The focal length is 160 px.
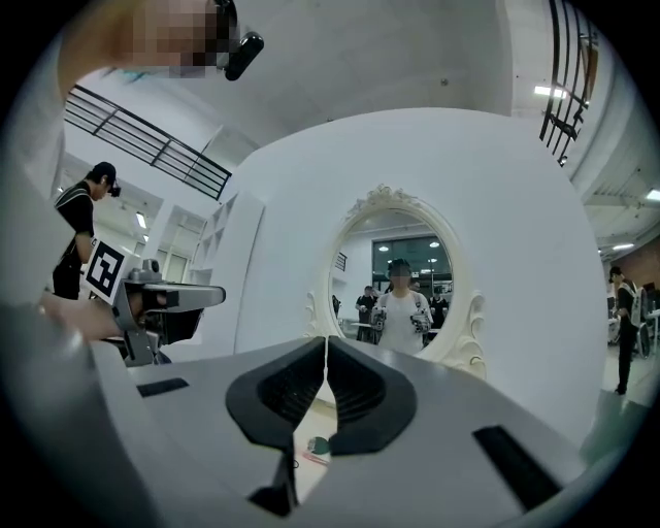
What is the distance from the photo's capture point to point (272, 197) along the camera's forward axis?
1208mm

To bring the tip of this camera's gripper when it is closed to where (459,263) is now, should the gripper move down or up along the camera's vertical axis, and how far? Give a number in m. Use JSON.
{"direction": "up", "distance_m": 0.046}

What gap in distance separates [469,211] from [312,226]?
2.314 feet

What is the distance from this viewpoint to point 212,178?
8.921ft

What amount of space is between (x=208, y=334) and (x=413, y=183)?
1.41 metres

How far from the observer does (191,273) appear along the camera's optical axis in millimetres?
1293

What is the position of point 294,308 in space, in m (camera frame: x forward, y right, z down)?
(0.737, -0.179, 0.235)

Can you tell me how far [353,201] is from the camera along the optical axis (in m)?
0.72

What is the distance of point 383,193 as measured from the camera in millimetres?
584

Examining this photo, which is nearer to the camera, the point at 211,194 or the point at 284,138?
the point at 284,138

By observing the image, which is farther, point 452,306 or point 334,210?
point 334,210

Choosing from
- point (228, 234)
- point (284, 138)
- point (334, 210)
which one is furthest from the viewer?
point (284, 138)

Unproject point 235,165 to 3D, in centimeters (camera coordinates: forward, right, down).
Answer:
(339.4, -253.3, -254.9)

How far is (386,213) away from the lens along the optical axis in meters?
0.61

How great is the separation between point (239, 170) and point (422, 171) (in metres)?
3.03

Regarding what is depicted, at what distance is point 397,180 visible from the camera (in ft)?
2.01

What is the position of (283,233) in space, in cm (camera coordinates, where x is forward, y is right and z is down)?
(96.1, -30.4, -17.6)

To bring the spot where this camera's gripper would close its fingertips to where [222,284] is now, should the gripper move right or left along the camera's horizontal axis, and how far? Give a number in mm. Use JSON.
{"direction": "left", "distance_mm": 728}

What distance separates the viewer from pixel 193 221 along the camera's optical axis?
2.56 meters

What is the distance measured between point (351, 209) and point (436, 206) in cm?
34.4

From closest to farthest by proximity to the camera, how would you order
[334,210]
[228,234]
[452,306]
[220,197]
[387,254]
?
[452,306] < [387,254] < [334,210] < [228,234] < [220,197]

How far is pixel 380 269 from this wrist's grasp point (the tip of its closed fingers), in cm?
52.4

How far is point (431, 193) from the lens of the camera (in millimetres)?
516

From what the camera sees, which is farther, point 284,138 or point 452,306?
point 284,138

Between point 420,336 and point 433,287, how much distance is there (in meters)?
0.17

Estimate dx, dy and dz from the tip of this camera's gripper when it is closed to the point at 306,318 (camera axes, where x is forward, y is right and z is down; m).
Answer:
(0.530, -0.095, 0.190)

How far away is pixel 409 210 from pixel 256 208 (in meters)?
1.16
